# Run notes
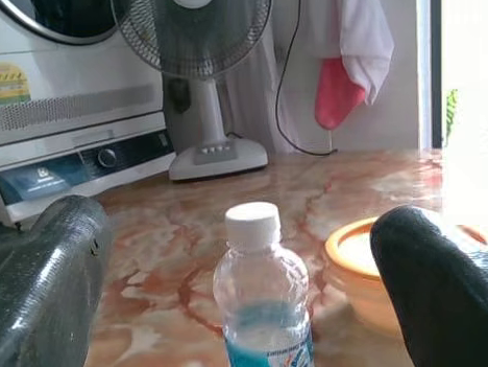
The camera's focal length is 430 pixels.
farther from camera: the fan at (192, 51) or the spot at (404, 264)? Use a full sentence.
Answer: Between the spot at (404, 264) and the fan at (192, 51), the one that lies farther from the camera is the fan at (192, 51).
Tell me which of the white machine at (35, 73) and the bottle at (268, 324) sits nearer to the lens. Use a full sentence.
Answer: Of the white machine at (35, 73) and the bottle at (268, 324), the one in front from the camera's view is the bottle.
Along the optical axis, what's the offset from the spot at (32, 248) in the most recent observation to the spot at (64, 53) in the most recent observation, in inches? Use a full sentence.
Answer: The spot at (64, 53) in the most recent observation sits deeper in the scene than the spot at (32, 248) in the most recent observation, by 38.2 inches.
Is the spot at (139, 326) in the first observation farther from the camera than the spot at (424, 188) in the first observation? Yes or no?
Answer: no
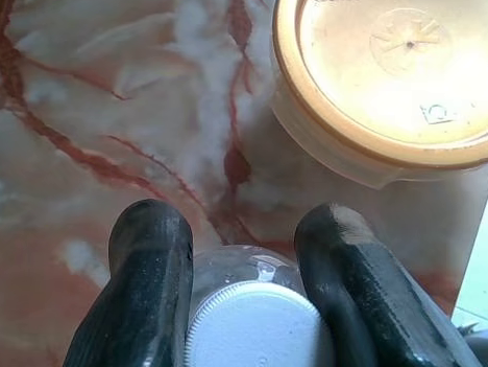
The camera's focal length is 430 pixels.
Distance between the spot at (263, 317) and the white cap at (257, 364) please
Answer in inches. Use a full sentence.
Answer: The 3D distance between the spot at (263, 317) and the white cap at (257, 364) comes to 0.3 inches.
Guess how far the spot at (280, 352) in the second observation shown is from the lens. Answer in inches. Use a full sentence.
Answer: The depth of the spot at (280, 352) in the second observation shown is 2.8 inches.
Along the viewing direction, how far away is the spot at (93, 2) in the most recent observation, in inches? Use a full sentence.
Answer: The depth of the spot at (93, 2) in the most recent observation is 10.2 inches.
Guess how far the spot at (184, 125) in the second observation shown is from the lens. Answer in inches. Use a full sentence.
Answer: Along the camera's viewing axis, the spot at (184, 125) in the second observation shown is 9.4 inches out.
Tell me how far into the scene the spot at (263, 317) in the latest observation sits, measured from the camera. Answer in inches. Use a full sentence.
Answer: From where the picture was taken, the spot at (263, 317) in the latest observation is about 2.8 inches away.
